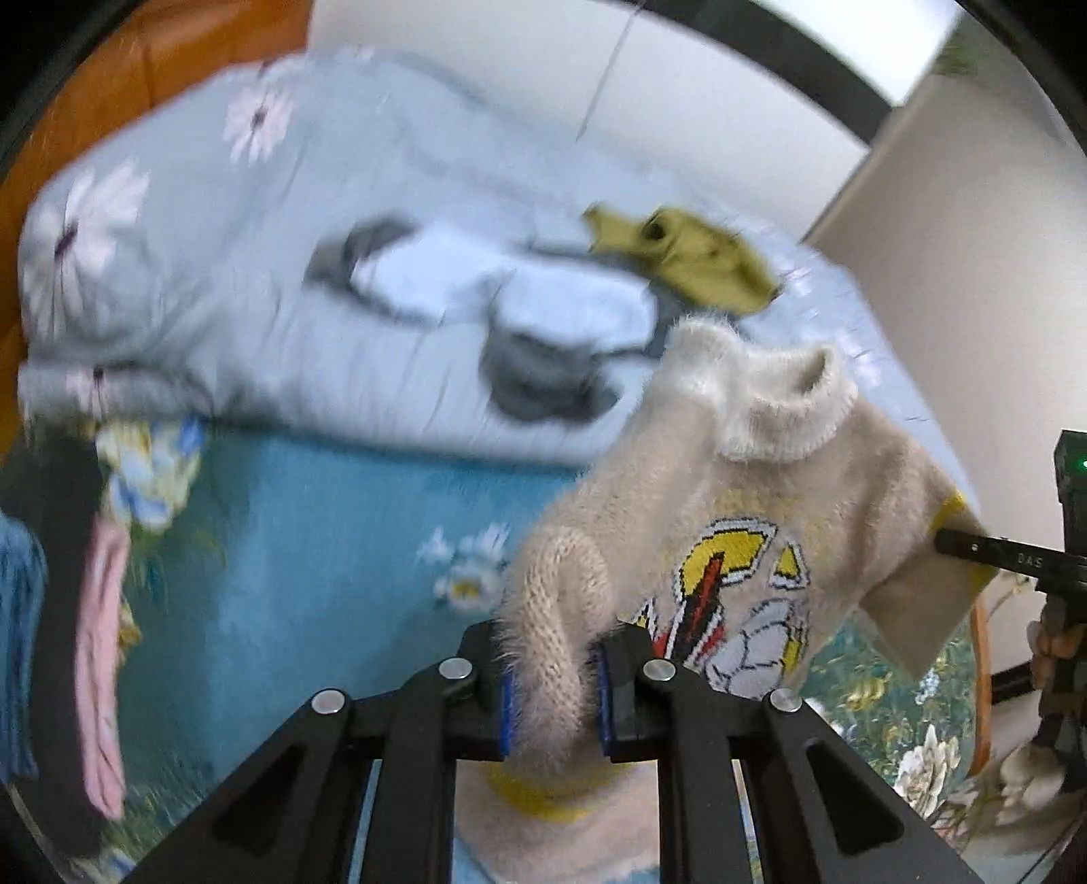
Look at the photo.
Wider than 20 centimetres? I mean the dark grey garment @ (x=537, y=381). Return a boolean. false
Estimate the distance from the camera to the dark grey garment @ (x=537, y=381). Answer in centimetres. 41.7
distance from camera to the fuzzy beige sweater @ (x=715, y=508) in centimetres? 14.7
